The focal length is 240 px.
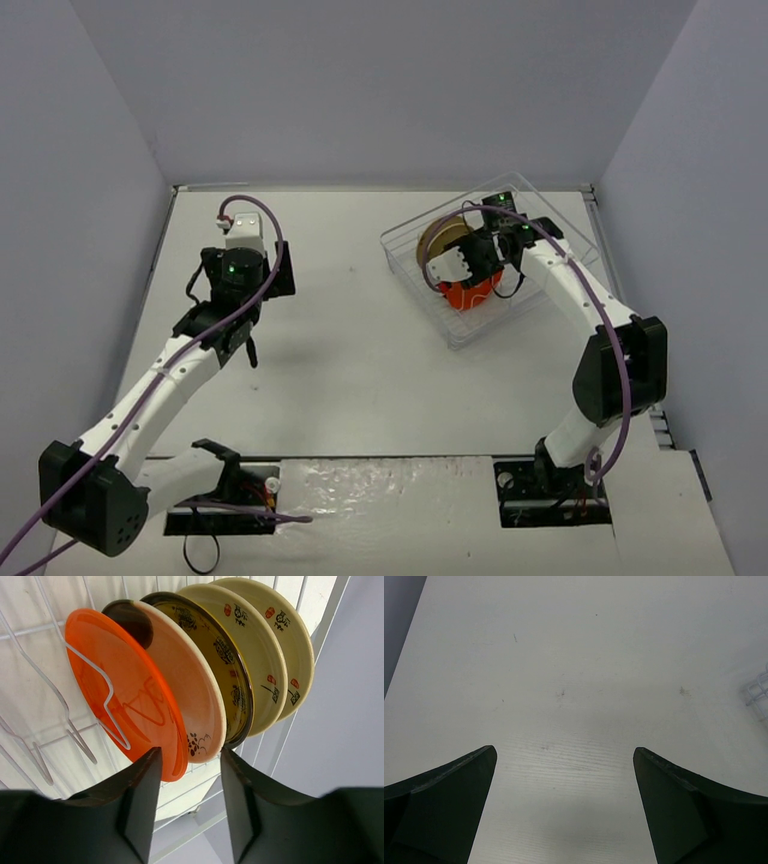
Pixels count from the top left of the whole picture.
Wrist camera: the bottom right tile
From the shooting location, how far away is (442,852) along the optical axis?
0.090m

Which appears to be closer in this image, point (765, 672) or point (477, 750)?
point (477, 750)

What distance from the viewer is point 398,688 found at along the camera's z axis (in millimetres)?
379

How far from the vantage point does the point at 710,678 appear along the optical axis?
14.72 inches

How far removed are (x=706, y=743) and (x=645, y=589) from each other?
29.3 cm

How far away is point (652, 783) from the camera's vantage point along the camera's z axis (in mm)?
117

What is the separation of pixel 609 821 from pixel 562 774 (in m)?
0.091

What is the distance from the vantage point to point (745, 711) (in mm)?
358

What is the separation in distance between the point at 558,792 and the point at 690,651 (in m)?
0.311

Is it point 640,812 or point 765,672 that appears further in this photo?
point 765,672

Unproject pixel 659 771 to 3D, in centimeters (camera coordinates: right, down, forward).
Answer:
(3.9, 2.2, 10.7)

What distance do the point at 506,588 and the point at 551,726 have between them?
279 millimetres

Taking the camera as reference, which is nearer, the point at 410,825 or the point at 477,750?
the point at 410,825

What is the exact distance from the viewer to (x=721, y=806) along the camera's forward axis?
0.063m

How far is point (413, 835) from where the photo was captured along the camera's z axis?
0.242ft

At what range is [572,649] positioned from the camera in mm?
392

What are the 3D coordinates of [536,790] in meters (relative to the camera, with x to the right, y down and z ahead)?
(-0.052, 0.095, 0.333)
